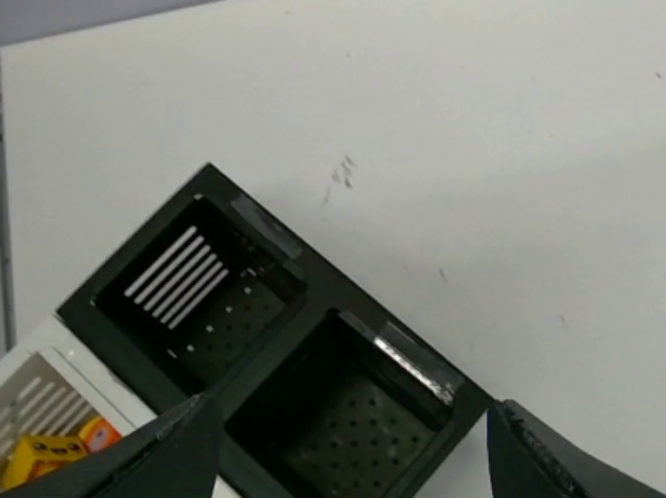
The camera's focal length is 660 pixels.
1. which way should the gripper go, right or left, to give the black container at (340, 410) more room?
Right.
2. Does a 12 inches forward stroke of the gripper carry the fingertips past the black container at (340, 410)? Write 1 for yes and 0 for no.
1
